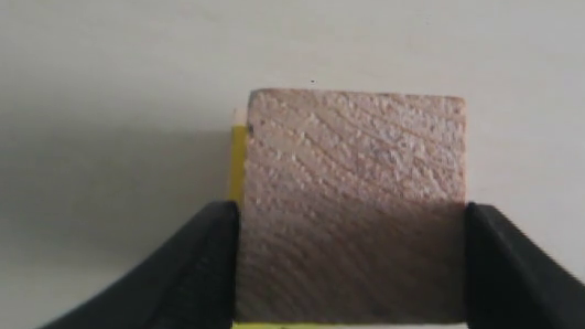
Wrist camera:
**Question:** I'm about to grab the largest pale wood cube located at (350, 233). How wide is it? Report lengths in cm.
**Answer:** roughly 4.5 centimetres

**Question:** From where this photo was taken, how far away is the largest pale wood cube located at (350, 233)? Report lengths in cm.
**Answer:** roughly 10.0 centimetres

